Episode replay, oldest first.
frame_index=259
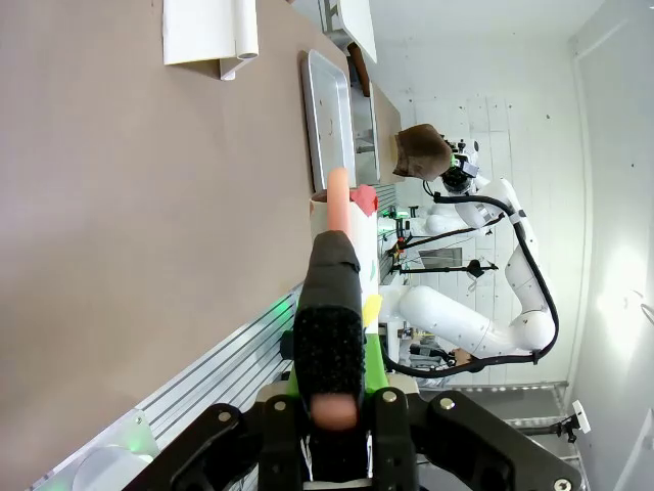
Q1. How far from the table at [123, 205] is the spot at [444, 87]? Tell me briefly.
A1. Around 13.1 ft.

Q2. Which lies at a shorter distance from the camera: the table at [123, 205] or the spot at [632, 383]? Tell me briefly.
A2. The table at [123, 205], I think.

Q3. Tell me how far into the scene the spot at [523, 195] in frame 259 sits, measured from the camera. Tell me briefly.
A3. 11.6 ft or so.

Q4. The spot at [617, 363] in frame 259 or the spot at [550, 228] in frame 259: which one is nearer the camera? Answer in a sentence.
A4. It looks like the spot at [617, 363] in frame 259 is nearer.

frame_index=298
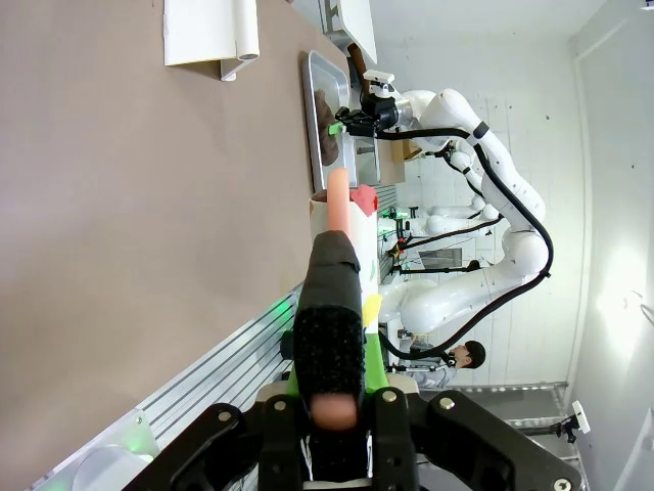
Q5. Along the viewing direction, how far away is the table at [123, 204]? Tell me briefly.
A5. 1.0 ft.

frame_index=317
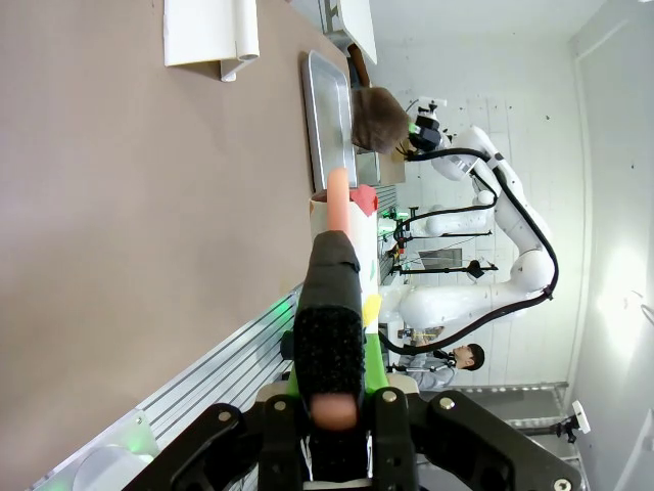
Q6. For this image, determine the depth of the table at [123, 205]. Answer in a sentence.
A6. Its depth is about 1.0 ft.

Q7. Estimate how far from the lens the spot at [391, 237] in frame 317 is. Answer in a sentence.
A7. It's about 7.9 ft away.

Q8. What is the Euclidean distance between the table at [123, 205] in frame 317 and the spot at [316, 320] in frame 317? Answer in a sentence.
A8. That's roughly 1.0 ft.

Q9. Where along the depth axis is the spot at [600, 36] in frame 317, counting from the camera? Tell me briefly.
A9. Maybe 7.4 ft.

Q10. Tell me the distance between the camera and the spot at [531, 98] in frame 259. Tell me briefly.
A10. 10.8 ft.

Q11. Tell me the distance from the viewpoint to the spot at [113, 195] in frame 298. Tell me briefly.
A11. Approximately 1.0 ft.

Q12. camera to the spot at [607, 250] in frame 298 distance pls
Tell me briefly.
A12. 9.4 ft from the camera.

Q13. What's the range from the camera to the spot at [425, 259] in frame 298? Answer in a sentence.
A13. I'd estimate 9.8 ft.

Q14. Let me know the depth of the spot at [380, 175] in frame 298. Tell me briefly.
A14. About 7.6 ft from the camera.

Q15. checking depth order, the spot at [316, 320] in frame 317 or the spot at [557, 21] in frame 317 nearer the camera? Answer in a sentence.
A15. It looks like the spot at [316, 320] in frame 317 is nearer.

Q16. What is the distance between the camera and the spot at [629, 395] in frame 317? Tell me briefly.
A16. Close to 7.6 ft.

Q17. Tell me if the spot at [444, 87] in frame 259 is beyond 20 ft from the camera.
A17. no

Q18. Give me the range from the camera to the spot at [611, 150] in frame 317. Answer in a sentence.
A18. It's 8.5 ft away.

